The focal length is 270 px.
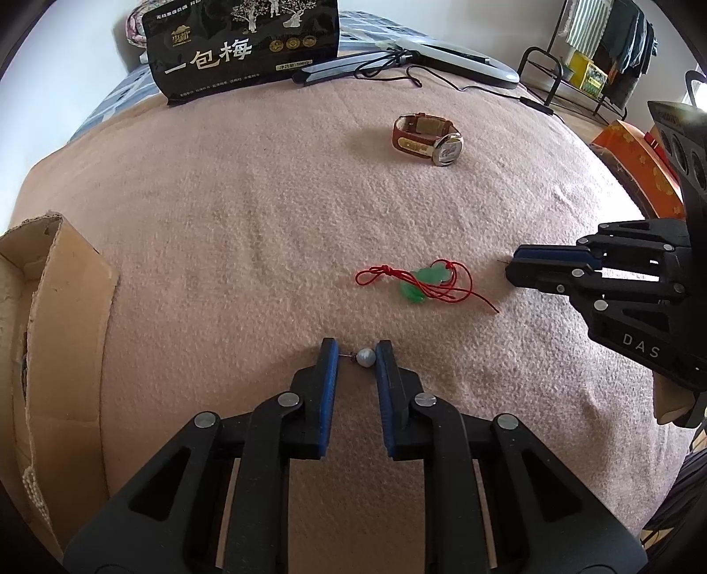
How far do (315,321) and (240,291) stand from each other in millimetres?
43

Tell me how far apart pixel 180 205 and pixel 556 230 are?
28.7 centimetres

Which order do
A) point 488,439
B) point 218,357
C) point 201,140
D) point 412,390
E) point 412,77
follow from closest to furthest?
point 488,439 < point 412,390 < point 218,357 < point 201,140 < point 412,77

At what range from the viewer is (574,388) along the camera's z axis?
0.116 m

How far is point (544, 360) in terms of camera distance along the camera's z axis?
12.4 centimetres

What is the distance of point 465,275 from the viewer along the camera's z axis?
0.484 ft

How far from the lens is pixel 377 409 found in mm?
111

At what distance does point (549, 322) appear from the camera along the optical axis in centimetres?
13.6

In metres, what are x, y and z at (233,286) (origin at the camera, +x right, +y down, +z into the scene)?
(-0.064, 0.004, 0.135)

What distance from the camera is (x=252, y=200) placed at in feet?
0.537

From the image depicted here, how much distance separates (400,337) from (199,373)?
10.0 cm

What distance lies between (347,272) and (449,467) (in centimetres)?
10.8

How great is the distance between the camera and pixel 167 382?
0.107 metres

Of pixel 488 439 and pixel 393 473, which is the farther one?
pixel 393 473

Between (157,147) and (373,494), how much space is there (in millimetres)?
324

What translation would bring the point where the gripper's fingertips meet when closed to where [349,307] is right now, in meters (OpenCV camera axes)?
(-0.002, -0.020, 0.003)

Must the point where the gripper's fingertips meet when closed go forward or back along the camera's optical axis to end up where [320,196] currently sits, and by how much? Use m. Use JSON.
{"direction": "forward", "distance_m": 0.038}

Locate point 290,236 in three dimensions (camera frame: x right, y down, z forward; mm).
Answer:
(-37, -24, 153)

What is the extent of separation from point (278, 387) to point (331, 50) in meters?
0.362

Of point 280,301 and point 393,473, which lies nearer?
point 393,473

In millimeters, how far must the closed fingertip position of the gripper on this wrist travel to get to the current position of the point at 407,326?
29

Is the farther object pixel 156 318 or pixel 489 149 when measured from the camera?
pixel 489 149

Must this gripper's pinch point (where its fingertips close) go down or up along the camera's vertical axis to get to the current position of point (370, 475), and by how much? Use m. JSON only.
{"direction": "down", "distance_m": 0.051}

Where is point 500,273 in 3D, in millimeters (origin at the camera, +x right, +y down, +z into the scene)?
(89, -3, 150)

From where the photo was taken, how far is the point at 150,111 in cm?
24.0

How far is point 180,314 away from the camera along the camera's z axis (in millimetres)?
125

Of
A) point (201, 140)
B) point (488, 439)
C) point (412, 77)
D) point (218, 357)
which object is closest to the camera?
point (488, 439)
